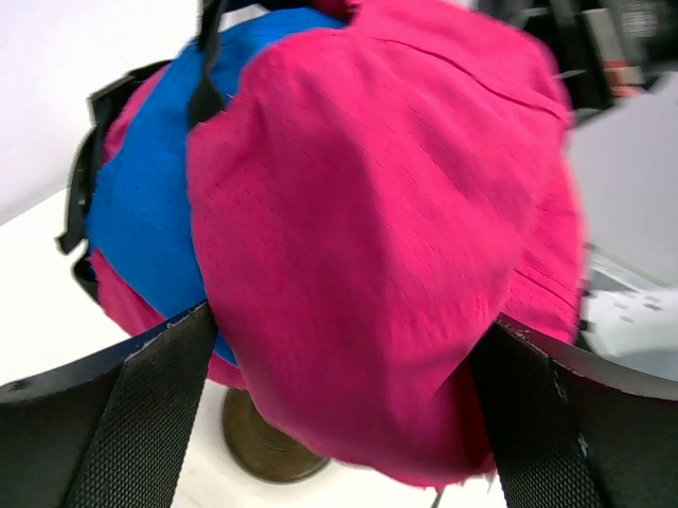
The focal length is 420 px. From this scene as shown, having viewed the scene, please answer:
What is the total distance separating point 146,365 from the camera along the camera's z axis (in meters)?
0.096

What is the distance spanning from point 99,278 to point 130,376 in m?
0.106

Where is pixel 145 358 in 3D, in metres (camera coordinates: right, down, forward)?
(-0.046, 0.023, 0.096)

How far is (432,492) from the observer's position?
1.586 feet

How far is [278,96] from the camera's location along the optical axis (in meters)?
0.108

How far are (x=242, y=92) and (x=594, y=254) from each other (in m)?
0.810

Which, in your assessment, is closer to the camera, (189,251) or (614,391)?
(614,391)

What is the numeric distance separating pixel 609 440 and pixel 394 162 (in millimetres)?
71

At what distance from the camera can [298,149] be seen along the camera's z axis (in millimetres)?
107

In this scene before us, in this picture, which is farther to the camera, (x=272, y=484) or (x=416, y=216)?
(x=272, y=484)

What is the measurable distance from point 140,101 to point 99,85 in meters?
0.619

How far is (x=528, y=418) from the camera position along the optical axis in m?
0.096

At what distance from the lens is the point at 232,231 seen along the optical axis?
12.0 centimetres

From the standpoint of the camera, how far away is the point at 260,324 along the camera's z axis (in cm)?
12.3

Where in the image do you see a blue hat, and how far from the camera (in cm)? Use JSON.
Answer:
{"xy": [148, 201], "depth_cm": 13.7}

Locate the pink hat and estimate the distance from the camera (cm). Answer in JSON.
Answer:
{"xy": [403, 233], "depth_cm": 9.9}

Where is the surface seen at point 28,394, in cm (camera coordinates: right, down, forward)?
(-5.2, 2.2, 6.7)

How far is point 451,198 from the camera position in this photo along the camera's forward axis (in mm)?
102
